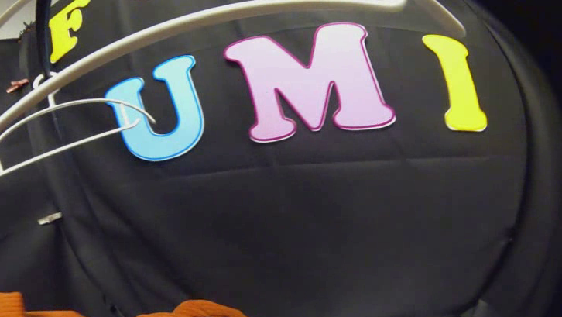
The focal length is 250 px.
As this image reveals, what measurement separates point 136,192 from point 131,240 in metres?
0.183

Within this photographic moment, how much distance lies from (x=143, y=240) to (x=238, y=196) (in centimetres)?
34.1

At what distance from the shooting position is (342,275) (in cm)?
51.7

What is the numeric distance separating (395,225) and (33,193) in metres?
1.071

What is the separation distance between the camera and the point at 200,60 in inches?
21.43

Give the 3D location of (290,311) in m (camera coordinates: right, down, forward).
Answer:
(0.057, 0.451, 0.544)

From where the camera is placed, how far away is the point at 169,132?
565 millimetres

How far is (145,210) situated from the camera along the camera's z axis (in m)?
0.578

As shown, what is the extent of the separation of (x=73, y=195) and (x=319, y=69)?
845 millimetres

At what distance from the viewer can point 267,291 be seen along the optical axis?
549 millimetres

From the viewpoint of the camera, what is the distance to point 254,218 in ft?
1.768

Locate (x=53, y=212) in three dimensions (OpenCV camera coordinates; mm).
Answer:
(-768, 178, 558)

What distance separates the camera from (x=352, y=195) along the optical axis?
50.5cm

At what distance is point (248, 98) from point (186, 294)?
25.10 inches

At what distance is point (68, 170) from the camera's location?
0.589 metres

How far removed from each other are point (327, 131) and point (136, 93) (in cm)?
49.0

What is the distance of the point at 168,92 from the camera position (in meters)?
0.556

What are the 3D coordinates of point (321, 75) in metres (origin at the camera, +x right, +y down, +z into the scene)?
(0.101, -0.209, 0.520)
